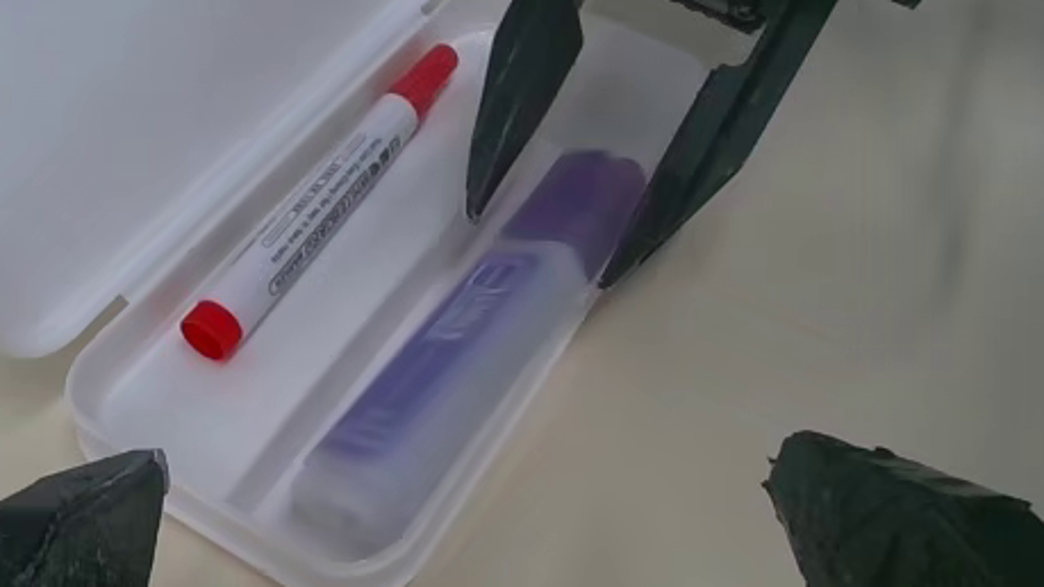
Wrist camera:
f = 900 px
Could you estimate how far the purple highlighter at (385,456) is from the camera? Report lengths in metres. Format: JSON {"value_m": 0.187}
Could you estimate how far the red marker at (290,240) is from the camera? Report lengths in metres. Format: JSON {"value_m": 0.228}
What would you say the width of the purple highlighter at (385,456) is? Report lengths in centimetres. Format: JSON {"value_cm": 2.4}
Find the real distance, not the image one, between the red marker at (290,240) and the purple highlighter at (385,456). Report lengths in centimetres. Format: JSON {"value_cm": 7.1}
